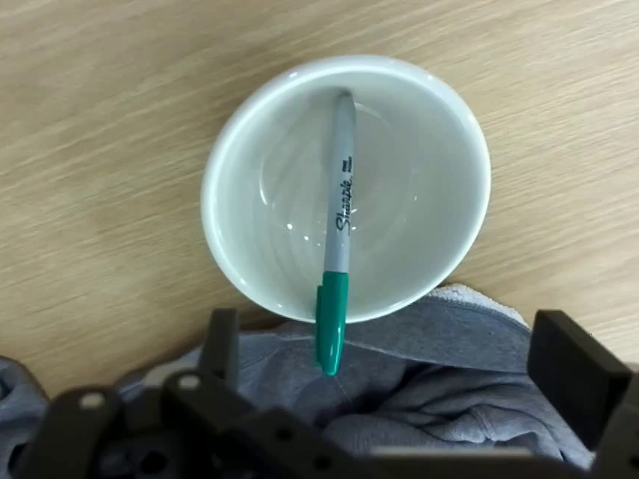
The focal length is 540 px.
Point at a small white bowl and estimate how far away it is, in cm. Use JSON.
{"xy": [422, 158], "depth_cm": 28.5}
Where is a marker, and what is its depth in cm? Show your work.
Position in the image: (333, 289)
Opposite edges: (325, 374), (348, 92)
Size in pixels = √((348 - 325)² + (374 - 92)²) = 283 px
Real size ≈ 13.6 cm
Distance = focal length · real size / size in pixels = 540 · 13.6 / 283 = 26.0 cm
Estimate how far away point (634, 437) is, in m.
0.091
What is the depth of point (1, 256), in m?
0.311
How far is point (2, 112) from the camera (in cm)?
27.1
